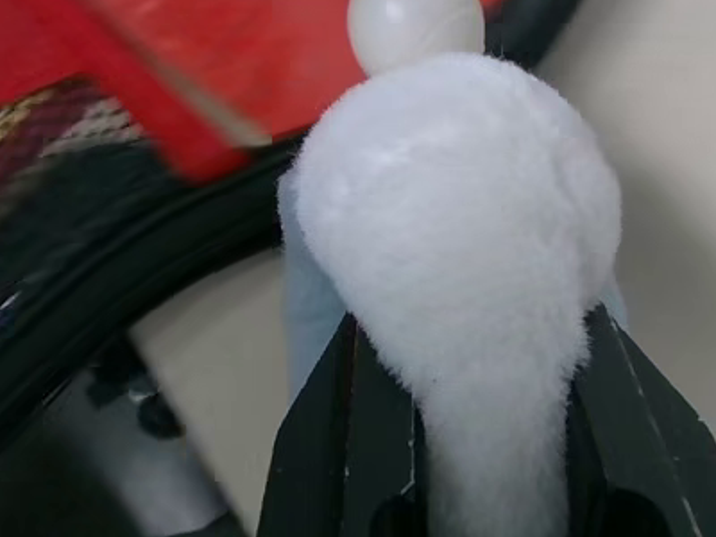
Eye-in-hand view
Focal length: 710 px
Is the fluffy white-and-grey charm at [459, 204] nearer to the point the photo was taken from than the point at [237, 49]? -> Yes
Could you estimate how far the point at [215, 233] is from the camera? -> About 151 mm
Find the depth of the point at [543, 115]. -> About 77 mm
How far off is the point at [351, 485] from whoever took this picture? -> About 61 mm
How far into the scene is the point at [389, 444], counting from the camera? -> About 64 mm
